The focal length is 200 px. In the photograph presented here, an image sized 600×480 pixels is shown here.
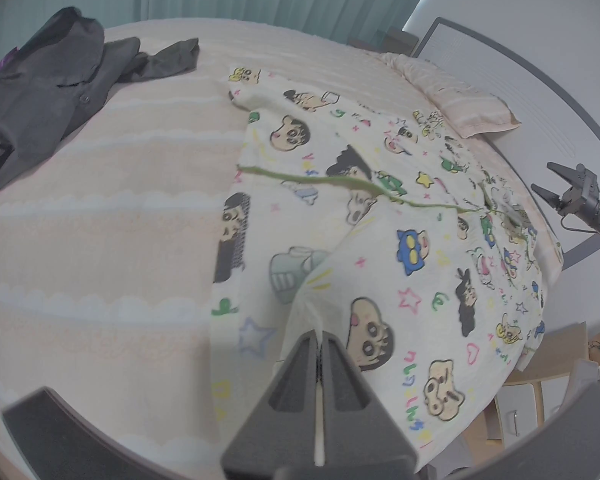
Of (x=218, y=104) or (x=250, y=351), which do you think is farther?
(x=218, y=104)

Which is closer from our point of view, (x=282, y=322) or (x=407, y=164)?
(x=282, y=322)

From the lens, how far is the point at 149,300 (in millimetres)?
97

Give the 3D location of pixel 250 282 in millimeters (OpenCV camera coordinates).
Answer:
(-30, 25, 118)

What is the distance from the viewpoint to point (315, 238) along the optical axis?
143mm

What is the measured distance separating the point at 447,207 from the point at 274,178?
20.6 centimetres

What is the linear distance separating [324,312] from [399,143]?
0.265 m

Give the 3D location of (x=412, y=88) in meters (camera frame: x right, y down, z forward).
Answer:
(0.421, -0.588, 0.562)

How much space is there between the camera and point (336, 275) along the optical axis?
0.400 feet

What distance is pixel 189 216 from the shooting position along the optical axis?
0.128 meters

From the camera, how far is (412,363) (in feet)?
0.361

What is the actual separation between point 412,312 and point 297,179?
13.9 cm

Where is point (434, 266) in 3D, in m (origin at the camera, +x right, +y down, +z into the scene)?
(0.123, 0.026, 0.156)

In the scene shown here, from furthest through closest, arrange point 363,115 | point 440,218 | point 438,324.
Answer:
point 363,115
point 440,218
point 438,324

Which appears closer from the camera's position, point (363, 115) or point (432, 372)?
point (432, 372)

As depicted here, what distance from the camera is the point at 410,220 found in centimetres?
17.0

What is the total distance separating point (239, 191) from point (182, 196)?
0.043 meters

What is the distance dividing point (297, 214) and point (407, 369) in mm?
136

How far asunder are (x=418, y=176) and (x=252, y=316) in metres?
0.241

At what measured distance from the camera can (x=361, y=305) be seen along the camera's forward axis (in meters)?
0.117

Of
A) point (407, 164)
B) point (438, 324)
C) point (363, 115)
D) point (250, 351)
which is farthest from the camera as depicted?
point (363, 115)

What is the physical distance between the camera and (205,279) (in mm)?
112

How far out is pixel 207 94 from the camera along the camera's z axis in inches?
7.90
